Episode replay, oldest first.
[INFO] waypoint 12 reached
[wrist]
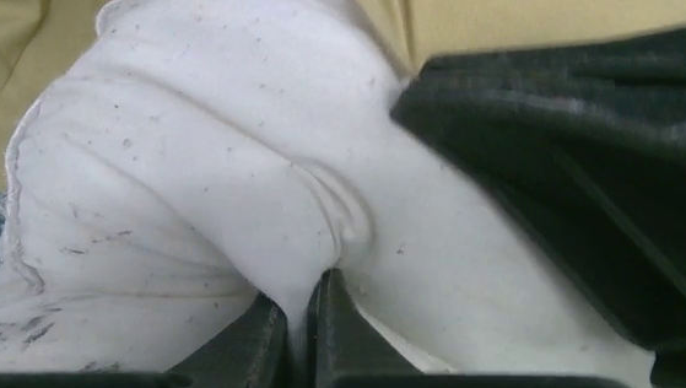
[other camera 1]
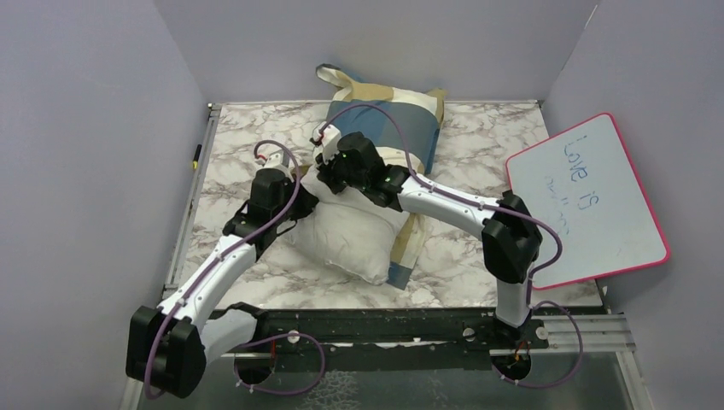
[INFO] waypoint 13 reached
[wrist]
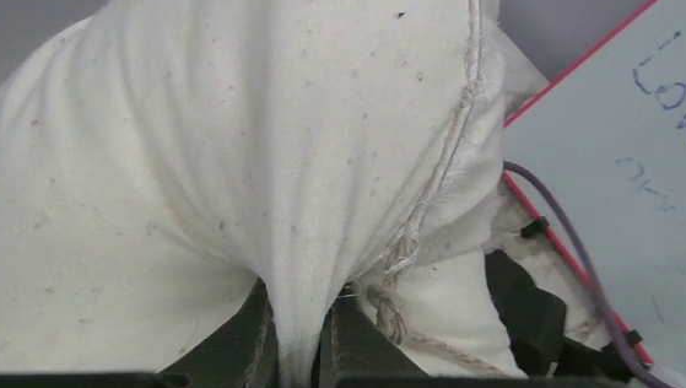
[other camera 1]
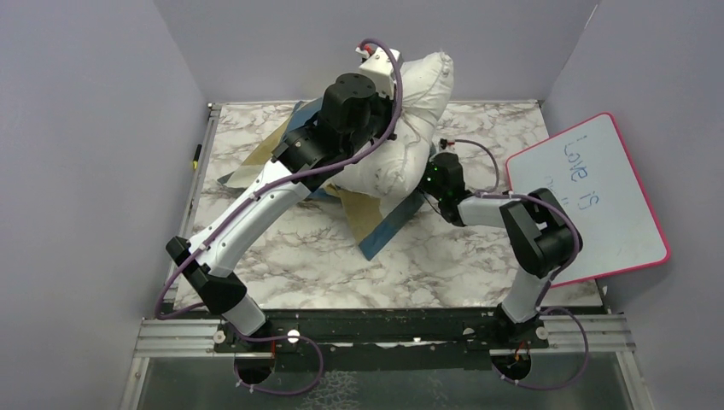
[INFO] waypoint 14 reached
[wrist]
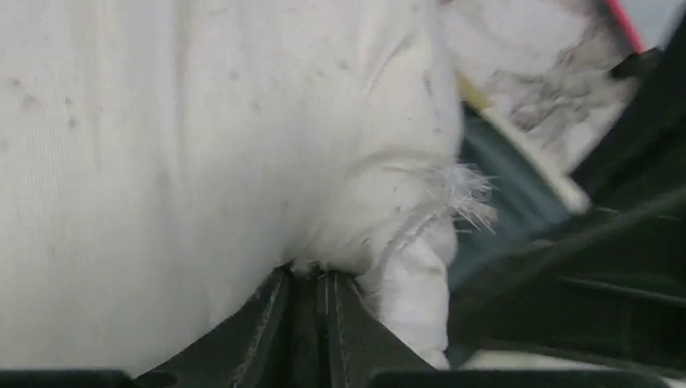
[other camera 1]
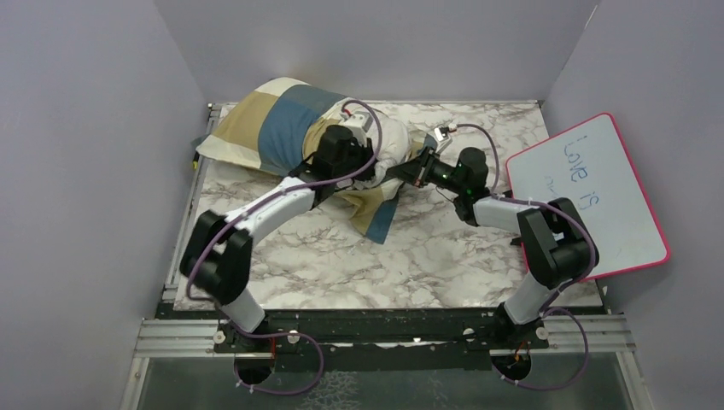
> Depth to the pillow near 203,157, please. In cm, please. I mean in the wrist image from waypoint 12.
12.4 cm
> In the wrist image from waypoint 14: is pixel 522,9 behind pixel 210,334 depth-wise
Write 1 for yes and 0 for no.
1
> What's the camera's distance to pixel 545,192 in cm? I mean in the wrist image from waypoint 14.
14.8 cm
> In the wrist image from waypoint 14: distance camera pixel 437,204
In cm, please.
14.1 cm
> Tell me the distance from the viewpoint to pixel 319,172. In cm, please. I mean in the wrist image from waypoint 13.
12.9 cm
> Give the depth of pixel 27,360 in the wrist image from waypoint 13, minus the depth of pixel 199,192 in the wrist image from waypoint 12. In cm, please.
4.0 cm
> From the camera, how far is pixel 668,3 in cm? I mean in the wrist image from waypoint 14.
43.8 cm
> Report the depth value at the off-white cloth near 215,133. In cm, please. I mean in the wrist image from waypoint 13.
14.4 cm
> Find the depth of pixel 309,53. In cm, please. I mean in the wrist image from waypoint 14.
14.9 cm
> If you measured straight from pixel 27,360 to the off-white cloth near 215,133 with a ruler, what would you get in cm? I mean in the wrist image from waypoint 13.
9.5 cm
